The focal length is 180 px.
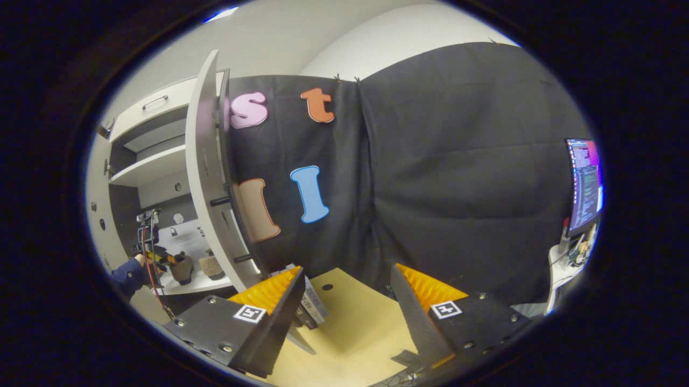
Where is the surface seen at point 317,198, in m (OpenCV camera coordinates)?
(-0.152, 0.004, 0.920)

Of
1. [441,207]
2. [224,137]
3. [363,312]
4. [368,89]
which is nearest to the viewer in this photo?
[224,137]

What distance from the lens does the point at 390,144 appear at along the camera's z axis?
0.887 m

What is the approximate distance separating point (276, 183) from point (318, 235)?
40.4 cm

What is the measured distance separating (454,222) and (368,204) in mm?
531

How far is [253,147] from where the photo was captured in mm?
724

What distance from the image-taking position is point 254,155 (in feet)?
2.389

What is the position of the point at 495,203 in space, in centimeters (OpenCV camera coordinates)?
(58.1, 2.9, 49.1)

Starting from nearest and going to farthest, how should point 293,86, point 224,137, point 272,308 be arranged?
point 272,308, point 224,137, point 293,86

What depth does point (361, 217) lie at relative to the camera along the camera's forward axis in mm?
1052

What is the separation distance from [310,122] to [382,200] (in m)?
0.658

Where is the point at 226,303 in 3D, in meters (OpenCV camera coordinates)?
(-0.068, 0.069, 0.063)

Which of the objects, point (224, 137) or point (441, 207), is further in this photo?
point (441, 207)

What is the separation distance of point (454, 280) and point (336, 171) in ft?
3.096

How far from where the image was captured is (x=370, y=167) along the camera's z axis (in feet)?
3.399

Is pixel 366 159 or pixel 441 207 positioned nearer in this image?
pixel 441 207

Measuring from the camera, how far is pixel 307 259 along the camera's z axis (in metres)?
0.928

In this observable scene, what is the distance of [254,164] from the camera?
2.396 ft

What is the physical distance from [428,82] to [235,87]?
1029 millimetres

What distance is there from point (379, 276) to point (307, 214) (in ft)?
2.504

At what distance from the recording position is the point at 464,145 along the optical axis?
55.9cm

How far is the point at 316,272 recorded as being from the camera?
0.953 metres

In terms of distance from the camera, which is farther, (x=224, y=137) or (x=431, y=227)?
(x=431, y=227)
